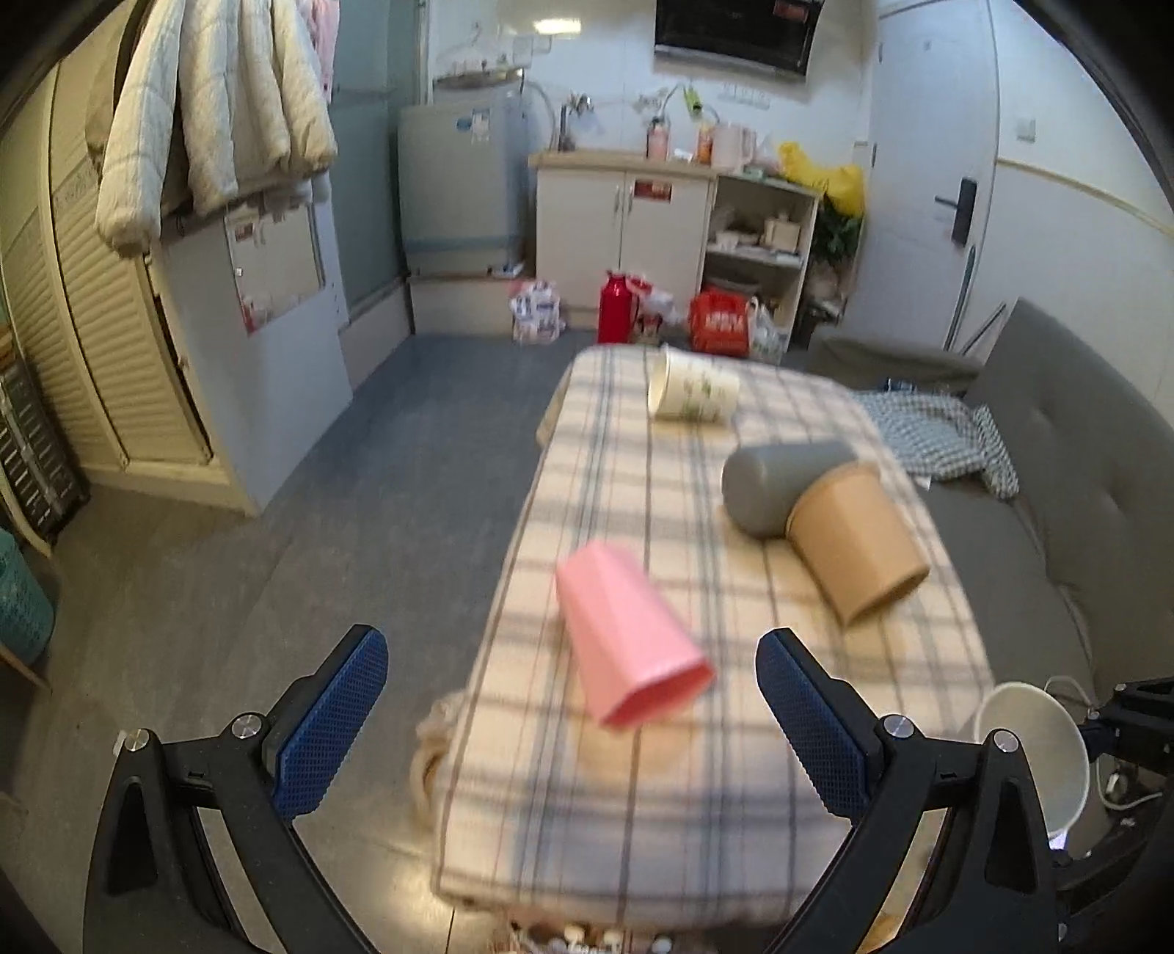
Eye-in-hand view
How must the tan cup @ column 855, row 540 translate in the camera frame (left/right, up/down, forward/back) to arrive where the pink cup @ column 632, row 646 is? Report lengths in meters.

left by 0.153 m / down by 0.043 m / back by 0.045 m

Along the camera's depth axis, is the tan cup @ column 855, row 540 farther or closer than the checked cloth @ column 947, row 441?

closer

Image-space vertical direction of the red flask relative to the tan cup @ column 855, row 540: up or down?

up

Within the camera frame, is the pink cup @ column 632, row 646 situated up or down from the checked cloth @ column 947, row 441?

down

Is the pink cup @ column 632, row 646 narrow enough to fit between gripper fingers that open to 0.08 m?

yes

